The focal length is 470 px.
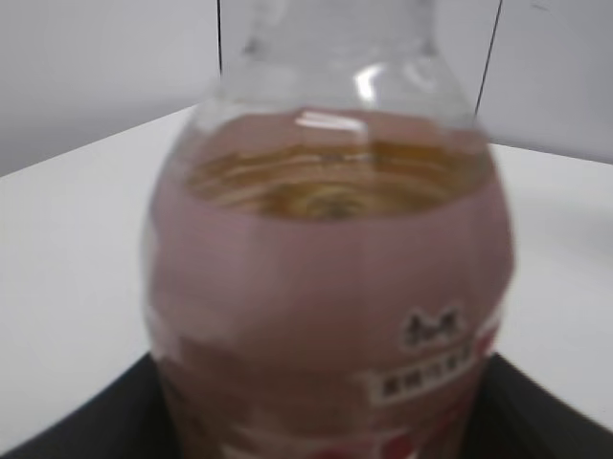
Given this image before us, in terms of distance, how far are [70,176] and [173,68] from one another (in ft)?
0.77

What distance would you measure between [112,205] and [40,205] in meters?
0.05

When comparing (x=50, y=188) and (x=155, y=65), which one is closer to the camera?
(x=50, y=188)

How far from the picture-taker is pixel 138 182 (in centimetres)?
43.8

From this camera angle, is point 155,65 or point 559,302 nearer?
point 559,302

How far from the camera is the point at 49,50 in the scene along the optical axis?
0.49 metres

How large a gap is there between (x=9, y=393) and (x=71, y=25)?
402 mm

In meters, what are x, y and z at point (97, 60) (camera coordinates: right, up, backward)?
(-0.237, 0.174, -0.530)

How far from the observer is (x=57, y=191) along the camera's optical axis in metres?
0.41

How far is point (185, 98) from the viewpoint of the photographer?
631mm

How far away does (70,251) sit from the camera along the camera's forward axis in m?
0.34

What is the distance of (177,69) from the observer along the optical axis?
61.0 centimetres

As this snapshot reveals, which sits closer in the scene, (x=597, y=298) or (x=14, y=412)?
(x=14, y=412)

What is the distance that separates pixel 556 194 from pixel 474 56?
178 mm

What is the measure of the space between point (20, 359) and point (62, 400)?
0.127ft

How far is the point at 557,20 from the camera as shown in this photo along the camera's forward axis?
0.47m

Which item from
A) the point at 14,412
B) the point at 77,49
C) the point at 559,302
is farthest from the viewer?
the point at 77,49

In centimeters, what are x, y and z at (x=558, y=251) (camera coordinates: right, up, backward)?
(19.3, -2.8, -36.7)

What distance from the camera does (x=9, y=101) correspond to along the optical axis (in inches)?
18.65

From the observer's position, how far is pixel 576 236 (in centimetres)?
38.7

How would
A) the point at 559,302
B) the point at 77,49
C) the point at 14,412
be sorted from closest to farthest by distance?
the point at 14,412
the point at 559,302
the point at 77,49

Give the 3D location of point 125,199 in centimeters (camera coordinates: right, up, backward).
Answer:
(-15.9, 1.5, -40.9)
